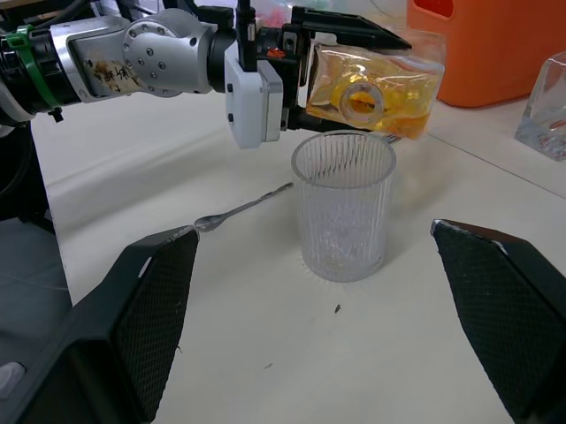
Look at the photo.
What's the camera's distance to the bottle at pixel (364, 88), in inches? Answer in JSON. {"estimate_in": 9.1}
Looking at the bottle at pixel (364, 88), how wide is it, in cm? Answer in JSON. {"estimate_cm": 5.0}
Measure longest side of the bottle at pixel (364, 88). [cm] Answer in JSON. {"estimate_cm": 8.5}
